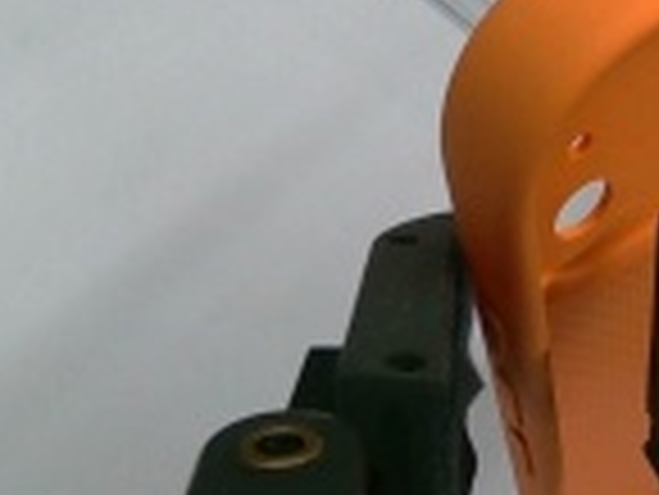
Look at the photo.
Find the real distance, not the image one, between point (502, 193) and point (6, 492). [inches]
=> ~7.6 inches
Please compute the straight-line distance between point (620, 34) and point (47, 356). [inches]
=> ~8.5 inches
Could you check if point (620, 34) is closer to the camera than 6 inches?
=> Yes
Along the optical axis, what's the offset from point (6, 492) to point (361, 15) (inches)?
=> ~4.5 inches
depth of point (547, 29)
[inches]
=> ~3.0 inches
I'd like the distance from the camera to point (47, 356). [inches]
=> ~10.4 inches
